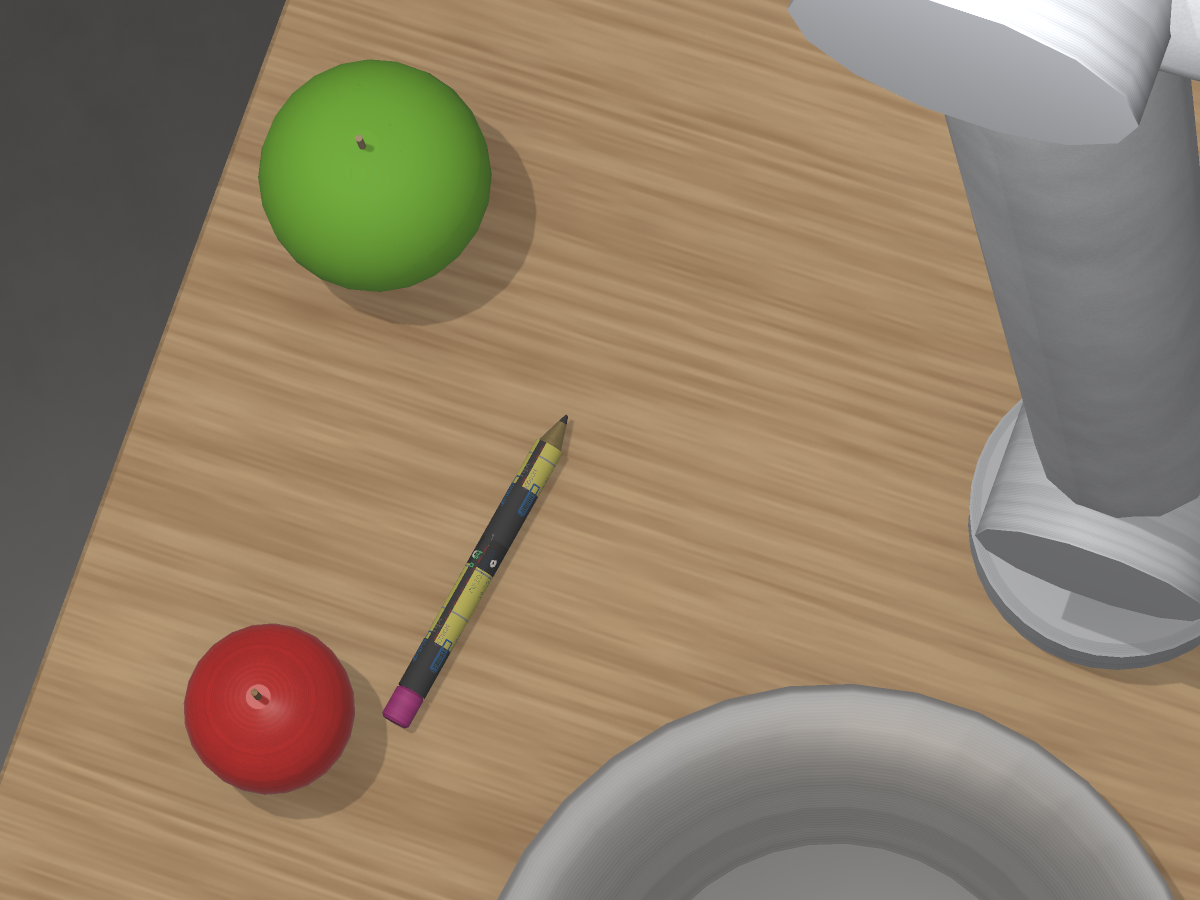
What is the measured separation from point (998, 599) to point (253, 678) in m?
0.261

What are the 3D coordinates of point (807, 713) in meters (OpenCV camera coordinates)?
(0.073, 0.092, 1.519)

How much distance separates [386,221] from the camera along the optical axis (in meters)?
1.511

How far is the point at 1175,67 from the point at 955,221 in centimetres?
62.9

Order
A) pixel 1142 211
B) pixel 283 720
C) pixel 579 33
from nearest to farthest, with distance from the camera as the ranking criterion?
1. pixel 1142 211
2. pixel 283 720
3. pixel 579 33

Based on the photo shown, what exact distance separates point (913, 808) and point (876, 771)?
0.018m

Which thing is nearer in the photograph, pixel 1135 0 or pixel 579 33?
pixel 1135 0

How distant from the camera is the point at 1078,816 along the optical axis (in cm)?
150.5

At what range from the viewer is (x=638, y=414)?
5.124 ft

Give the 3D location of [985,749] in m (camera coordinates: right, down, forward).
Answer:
(0.134, 0.104, 1.512)

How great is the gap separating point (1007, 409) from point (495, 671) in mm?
206

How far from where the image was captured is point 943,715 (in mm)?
1515

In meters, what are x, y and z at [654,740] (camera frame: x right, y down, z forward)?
(0.019, 0.102, 1.519)

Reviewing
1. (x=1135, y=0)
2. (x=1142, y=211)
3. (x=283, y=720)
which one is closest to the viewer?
(x=1135, y=0)

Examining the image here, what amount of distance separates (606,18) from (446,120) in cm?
10.1

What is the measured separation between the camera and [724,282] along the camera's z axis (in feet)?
5.151

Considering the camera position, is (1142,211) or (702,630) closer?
(1142,211)

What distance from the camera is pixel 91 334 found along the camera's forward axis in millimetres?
2529

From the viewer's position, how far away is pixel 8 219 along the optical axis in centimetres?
254.7

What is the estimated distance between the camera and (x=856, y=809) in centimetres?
151.9

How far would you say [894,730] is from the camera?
1.517m

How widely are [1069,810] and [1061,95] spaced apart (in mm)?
620
